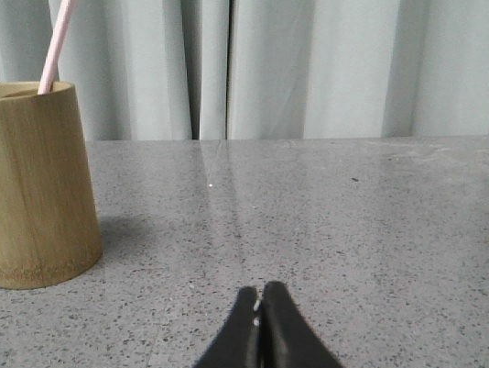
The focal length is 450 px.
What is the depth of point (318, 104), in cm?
70.6
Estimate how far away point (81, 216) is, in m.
0.315
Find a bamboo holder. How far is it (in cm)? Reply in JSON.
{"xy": [33, 214], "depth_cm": 28.9}
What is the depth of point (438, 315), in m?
0.278
